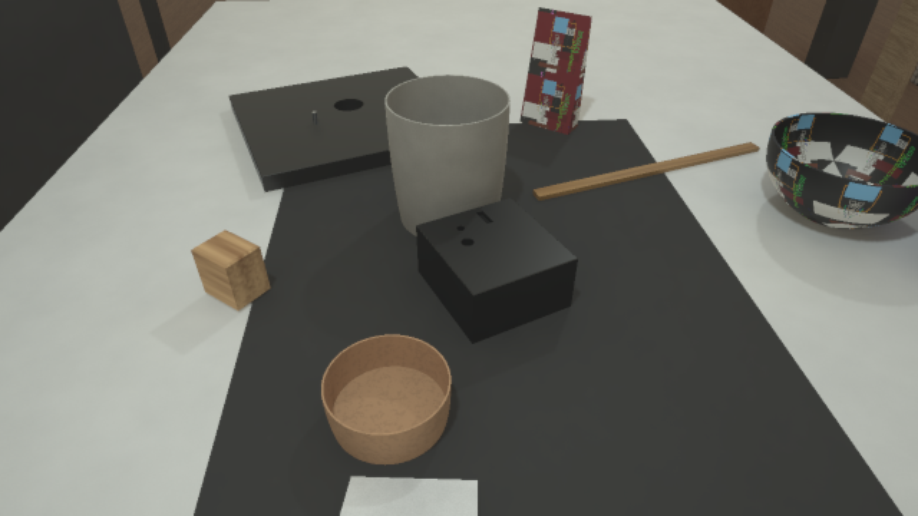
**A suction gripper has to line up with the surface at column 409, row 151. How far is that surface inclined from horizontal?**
89°

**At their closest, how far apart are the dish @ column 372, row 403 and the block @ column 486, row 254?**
3 centimetres

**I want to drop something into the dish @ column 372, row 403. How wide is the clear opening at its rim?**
6 centimetres

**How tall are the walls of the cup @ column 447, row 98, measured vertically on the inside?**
9 centimetres

